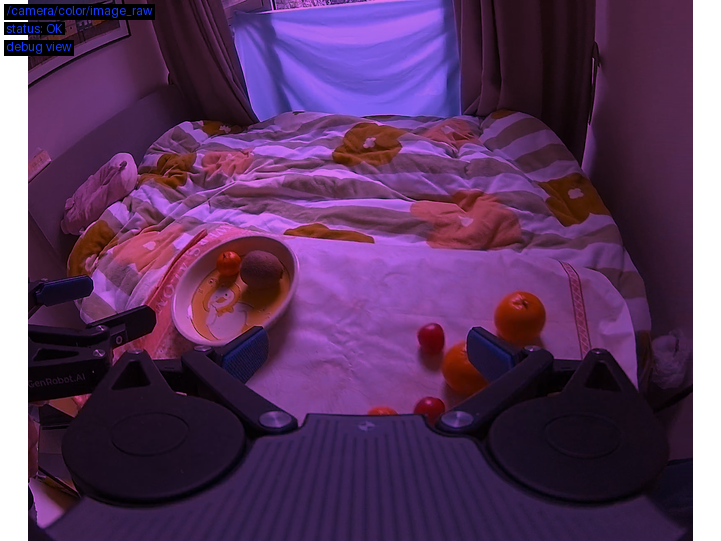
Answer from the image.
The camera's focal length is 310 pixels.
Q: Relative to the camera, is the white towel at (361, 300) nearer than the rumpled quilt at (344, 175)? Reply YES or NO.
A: YES
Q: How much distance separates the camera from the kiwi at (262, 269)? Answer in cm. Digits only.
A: 39.9
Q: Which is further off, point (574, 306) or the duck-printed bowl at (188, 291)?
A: duck-printed bowl at (188, 291)
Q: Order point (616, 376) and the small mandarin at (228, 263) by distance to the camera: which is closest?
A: point (616, 376)
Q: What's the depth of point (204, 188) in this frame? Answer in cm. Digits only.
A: 106.2
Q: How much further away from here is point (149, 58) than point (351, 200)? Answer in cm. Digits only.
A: 28.9
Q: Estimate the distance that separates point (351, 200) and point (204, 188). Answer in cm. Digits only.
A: 62.3
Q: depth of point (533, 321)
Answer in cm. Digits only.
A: 29.5
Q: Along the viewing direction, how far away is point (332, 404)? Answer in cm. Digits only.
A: 30.1
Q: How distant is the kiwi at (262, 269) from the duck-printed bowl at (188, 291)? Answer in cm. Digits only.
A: 13.9
